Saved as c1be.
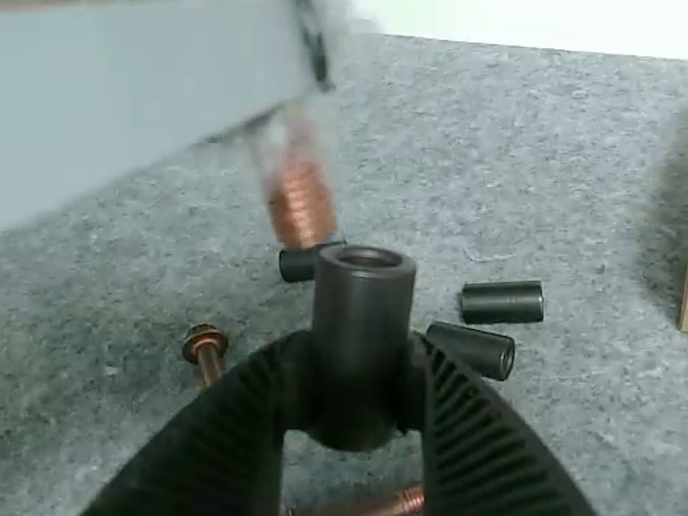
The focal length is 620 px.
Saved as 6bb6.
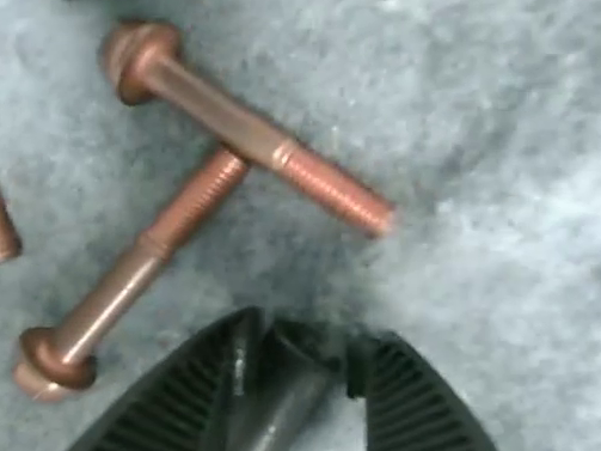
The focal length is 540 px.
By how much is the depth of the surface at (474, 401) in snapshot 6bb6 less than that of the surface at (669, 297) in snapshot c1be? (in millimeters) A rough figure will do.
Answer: 146 millimetres
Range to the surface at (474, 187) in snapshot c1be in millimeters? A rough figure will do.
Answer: 350 millimetres
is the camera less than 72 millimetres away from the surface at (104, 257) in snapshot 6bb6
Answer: No
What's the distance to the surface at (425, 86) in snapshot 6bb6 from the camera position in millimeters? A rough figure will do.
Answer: 111 millimetres
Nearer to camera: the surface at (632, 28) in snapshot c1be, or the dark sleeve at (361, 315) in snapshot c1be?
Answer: The dark sleeve at (361, 315) in snapshot c1be
